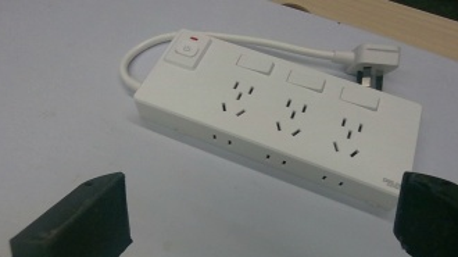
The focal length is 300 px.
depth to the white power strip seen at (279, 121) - 23 cm
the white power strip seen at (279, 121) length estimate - 21 cm
